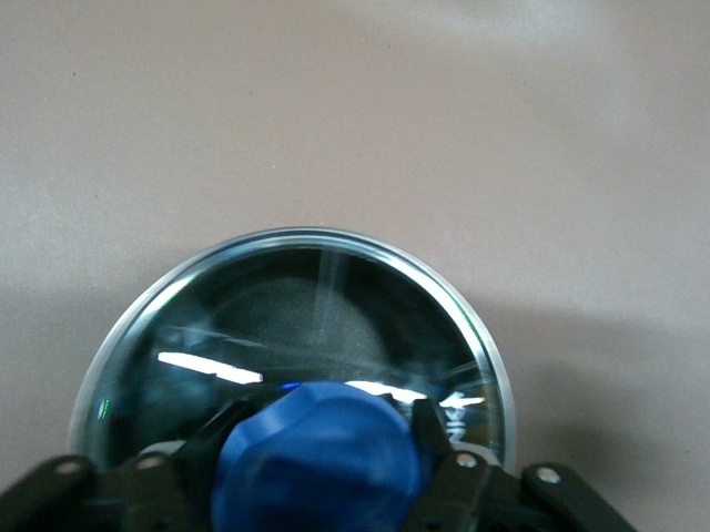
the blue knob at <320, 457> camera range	12 cm
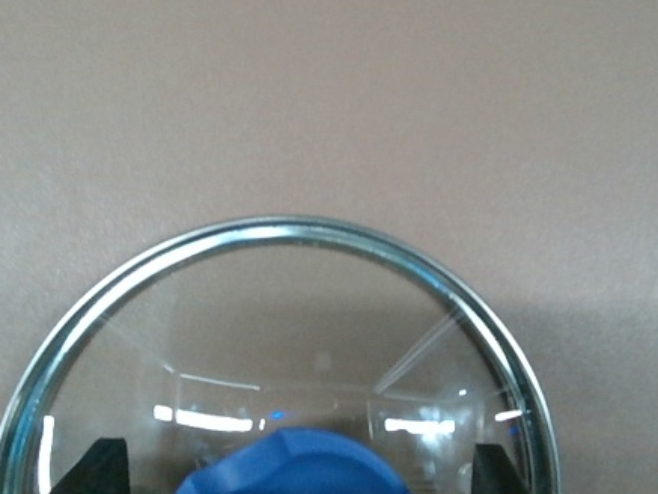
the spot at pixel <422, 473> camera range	19 cm
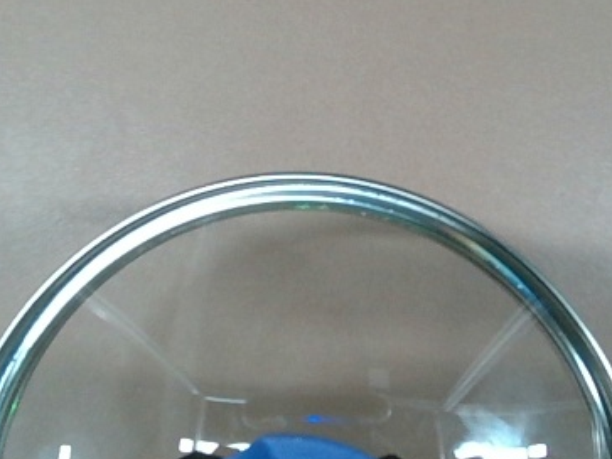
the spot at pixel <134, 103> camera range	26 cm
